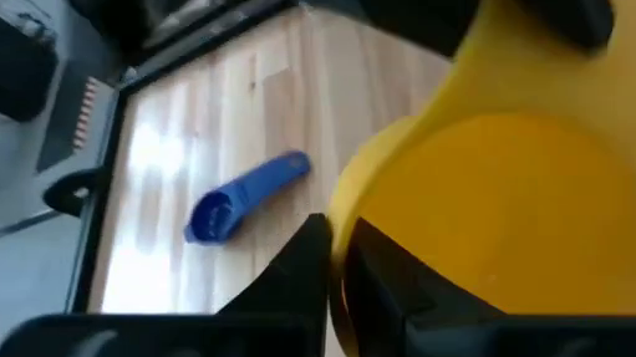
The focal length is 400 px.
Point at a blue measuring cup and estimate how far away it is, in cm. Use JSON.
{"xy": [228, 203], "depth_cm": 38.2}
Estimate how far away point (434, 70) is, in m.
0.34
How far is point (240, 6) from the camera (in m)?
0.51
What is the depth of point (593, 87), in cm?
10.2
